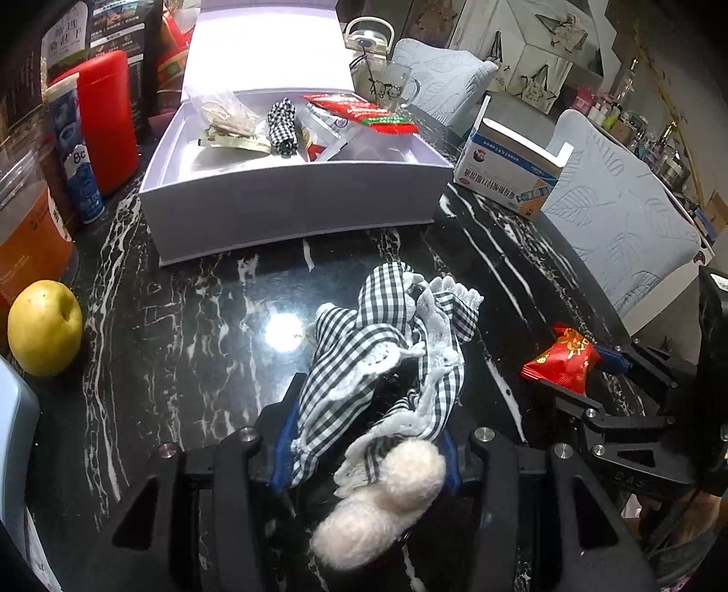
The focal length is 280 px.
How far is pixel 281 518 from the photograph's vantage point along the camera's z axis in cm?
9.4

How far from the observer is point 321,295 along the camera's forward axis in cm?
16.8

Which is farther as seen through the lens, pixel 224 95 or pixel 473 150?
pixel 473 150

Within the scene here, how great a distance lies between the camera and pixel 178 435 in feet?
0.336

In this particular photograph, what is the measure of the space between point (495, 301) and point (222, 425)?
19.9cm

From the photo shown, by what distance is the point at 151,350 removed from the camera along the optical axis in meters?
0.121

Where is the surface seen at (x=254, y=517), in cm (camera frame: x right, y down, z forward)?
(-2.5, 4.8, 4.7)

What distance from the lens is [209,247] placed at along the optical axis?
0.161 m

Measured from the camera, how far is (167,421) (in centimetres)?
10.4

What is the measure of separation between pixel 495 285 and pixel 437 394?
0.528ft

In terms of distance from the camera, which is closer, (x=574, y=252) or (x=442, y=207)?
(x=442, y=207)

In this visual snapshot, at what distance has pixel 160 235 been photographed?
0.135 meters

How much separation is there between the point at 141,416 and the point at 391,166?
0.693 ft

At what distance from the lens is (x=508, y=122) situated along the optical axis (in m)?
1.715

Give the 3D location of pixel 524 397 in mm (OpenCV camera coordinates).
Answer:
(106, 59, 155)

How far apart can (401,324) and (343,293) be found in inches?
3.29

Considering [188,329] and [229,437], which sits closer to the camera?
[229,437]

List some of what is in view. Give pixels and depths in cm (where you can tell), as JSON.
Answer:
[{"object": "open lavender box", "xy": [290, 200], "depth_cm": 16.2}, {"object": "table", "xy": [181, 347], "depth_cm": 12.8}, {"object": "rolled checked cloth", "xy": [284, 128], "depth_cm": 24.4}, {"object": "yellow pear", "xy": [45, 328]}, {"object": "red canister", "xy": [108, 119]}]
